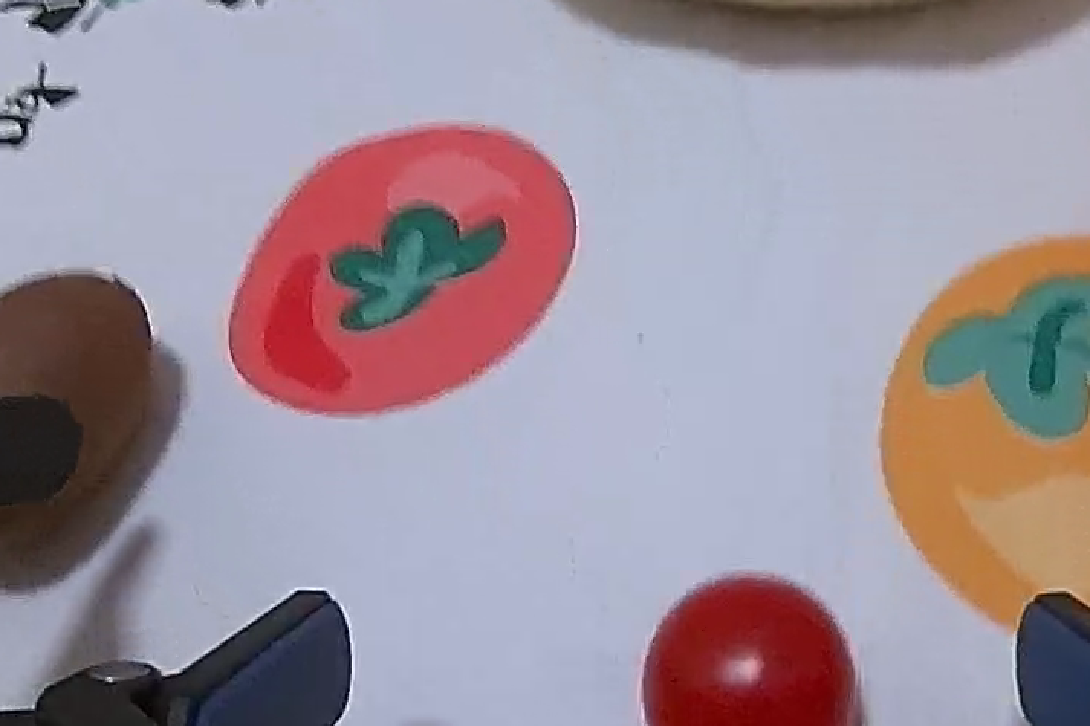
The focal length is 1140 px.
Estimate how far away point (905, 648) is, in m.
0.178
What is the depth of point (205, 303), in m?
0.243
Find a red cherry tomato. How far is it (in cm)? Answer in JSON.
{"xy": [749, 690], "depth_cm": 15.2}
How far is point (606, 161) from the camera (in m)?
0.259
